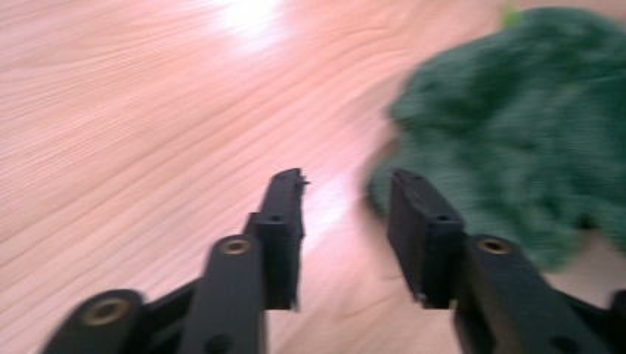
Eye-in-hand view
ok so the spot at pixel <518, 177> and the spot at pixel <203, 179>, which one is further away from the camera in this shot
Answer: the spot at pixel <203, 179>
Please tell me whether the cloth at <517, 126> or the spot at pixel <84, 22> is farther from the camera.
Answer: the spot at pixel <84, 22>
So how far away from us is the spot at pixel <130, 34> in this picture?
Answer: about 218 mm
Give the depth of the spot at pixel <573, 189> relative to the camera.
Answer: about 155 mm
